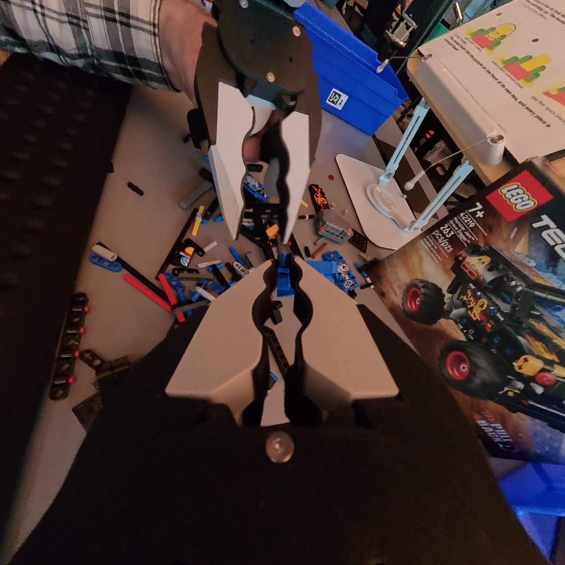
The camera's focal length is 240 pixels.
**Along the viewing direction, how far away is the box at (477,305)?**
243 millimeters

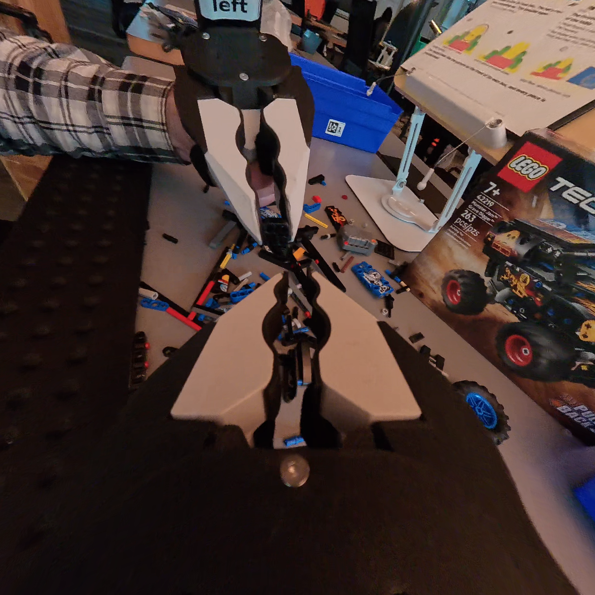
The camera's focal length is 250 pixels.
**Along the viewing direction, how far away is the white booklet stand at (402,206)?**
475 millimeters

